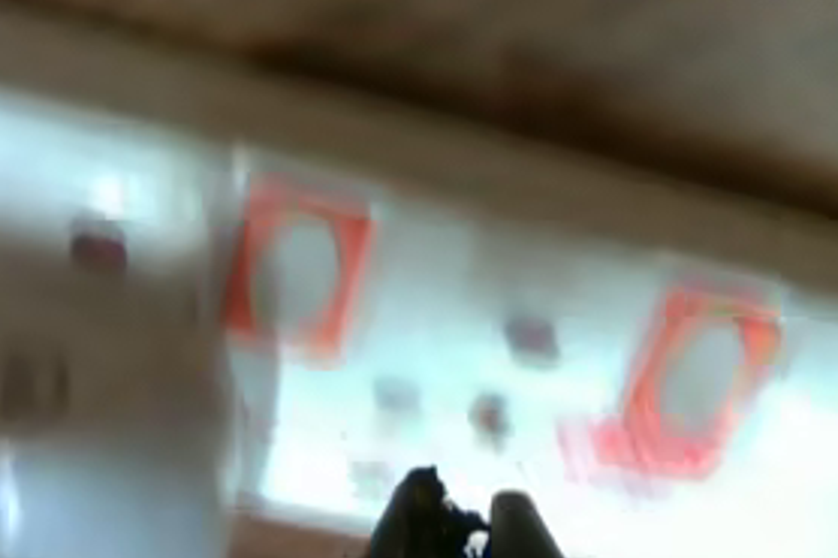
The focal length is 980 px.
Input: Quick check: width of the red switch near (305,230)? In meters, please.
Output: approximately 0.015 meters
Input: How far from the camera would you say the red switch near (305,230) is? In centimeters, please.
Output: approximately 11.7 centimeters
